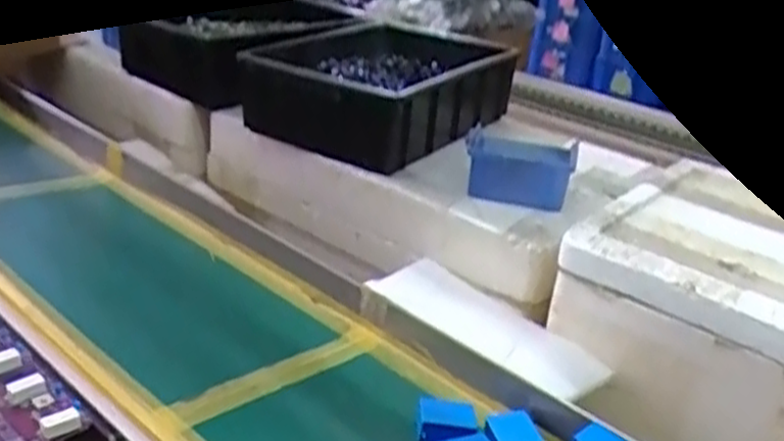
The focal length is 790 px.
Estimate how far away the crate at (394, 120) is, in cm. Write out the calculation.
Edge pixels: (236, 57), (508, 106)
Real span ≈ 29.9 cm
Span in pixels = √((508 − 236)² + (106 − 57)²) = 276 px
Distance = focal length × real span ÷ span in pixels = 790 × 29.9 ÷ 276 = 85.6 cm
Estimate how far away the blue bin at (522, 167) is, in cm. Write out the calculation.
Edge pixels: (465, 143), (576, 162)
Real span ≈ 10.6 cm
Span in pixels = √((576 − 465)² + (162 − 143)²) = 113 px
Distance = focal length × real span ÷ span in pixels = 790 × 10.6 ÷ 113 = 74.1 cm
